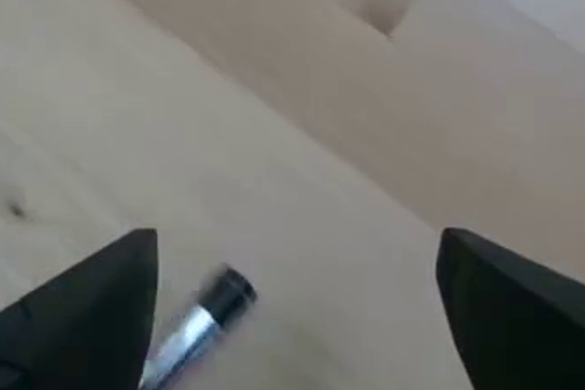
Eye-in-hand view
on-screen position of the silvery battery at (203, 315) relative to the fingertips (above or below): Below.
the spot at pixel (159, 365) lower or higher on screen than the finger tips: Lower.
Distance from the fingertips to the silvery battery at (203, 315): 4 cm.
